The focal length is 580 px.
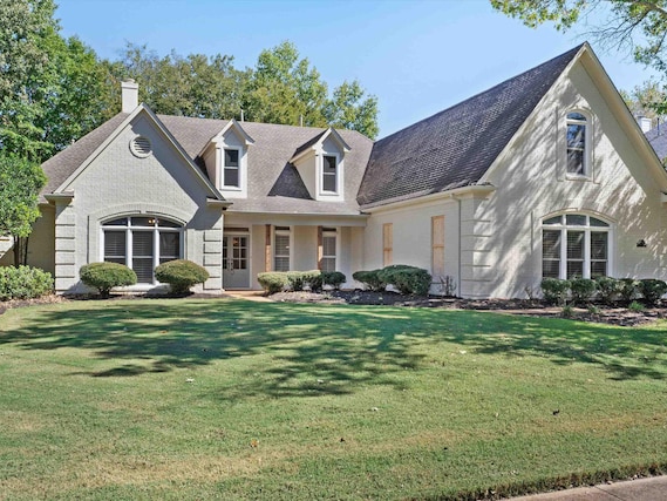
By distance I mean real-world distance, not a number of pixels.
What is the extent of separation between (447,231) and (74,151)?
13202mm

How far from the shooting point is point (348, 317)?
1210 cm

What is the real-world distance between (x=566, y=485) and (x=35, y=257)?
19180 millimetres

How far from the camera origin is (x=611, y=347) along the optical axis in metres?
9.00

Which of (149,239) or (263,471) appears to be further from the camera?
(149,239)

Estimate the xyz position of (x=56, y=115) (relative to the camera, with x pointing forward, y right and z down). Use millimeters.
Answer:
(30341, -14474, -7055)

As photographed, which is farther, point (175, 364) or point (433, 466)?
point (175, 364)

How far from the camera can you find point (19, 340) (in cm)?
928

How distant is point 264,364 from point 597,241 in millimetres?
15095

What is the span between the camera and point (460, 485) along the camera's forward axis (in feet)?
13.2

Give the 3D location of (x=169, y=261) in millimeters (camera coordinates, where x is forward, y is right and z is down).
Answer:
(18746, -5310, 341)

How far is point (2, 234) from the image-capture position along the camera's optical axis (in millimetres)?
16518

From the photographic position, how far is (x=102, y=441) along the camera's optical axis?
4.63 metres

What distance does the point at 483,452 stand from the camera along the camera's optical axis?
15.2 ft

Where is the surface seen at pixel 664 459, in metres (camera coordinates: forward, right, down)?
(4.66, 2.67, 1.69)

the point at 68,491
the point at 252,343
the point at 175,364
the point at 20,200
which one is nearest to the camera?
the point at 68,491

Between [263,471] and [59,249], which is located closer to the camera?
[263,471]

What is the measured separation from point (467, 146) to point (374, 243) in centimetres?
545

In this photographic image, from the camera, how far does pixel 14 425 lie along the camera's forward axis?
4999 millimetres

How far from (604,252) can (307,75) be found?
103ft

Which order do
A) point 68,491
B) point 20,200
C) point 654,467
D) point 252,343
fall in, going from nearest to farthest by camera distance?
1. point 68,491
2. point 654,467
3. point 252,343
4. point 20,200

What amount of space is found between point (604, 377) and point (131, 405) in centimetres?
550

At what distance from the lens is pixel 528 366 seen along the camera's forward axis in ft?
24.7
